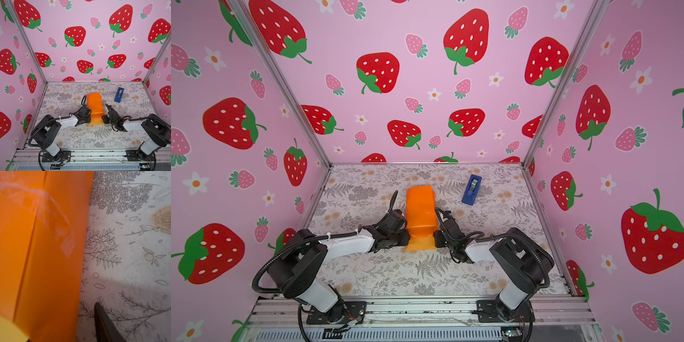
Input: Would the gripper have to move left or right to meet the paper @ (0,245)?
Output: left
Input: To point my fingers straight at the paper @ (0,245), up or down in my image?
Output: up
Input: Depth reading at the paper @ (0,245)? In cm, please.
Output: 5.5
